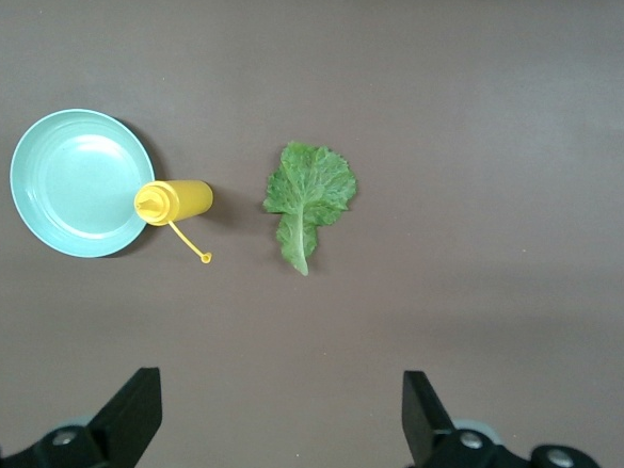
- Depth to the spot at pixel (618, 181), please. Roughly is fine.
- 55 cm
- Depth reading at the spot at pixel (403, 284)? Roughly is fine.
- 58 cm
- Need depth of the spot at pixel (78, 259) from the camera. Roughly is fine.
- 59 cm
- Going by depth from the camera, is the spot at pixel (0, 377) the nearer one relative to the spot at pixel (442, 444)?
- nope
- what is distance of the spot at pixel (197, 95) to the camera
Roughly is fine.
- 55 cm
- What is the depth value of the spot at pixel (211, 116)? Roughly is fine.
- 56 cm
- What distance separates the spot at pixel (197, 95) from the spot at pixel (403, 284)? Roughly is fine.
- 38 cm
